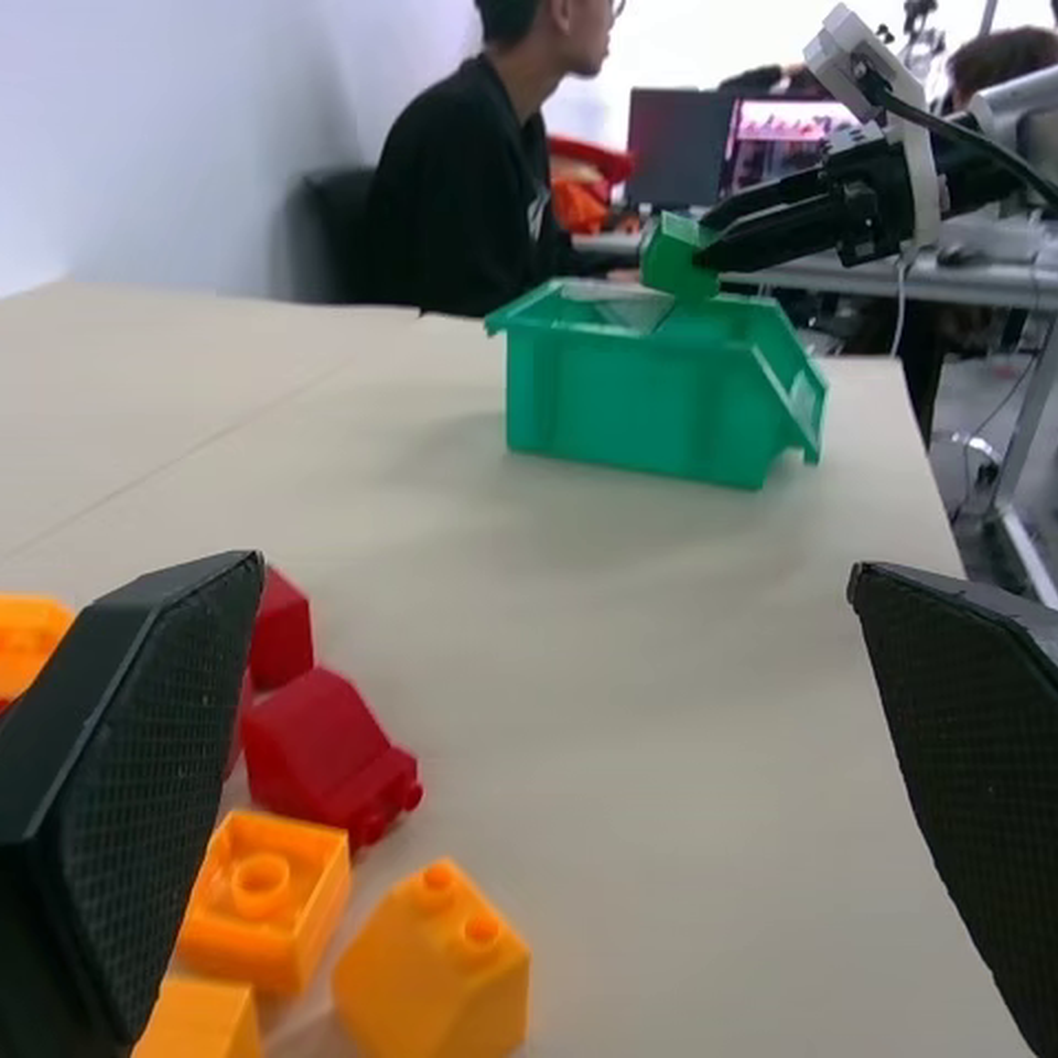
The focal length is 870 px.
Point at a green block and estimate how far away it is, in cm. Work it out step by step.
Pixel: (677, 236)
Edge pixels: (681, 217), (681, 298)
Size in the image = 298 - 217 = 81 px
True size ≈ 4.1 cm
Distance = focal length × true size / size in the image = 870 × 4.1 / 81 = 44.0 cm
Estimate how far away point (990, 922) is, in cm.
7.6
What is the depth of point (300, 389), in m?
0.565
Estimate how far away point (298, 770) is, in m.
0.212
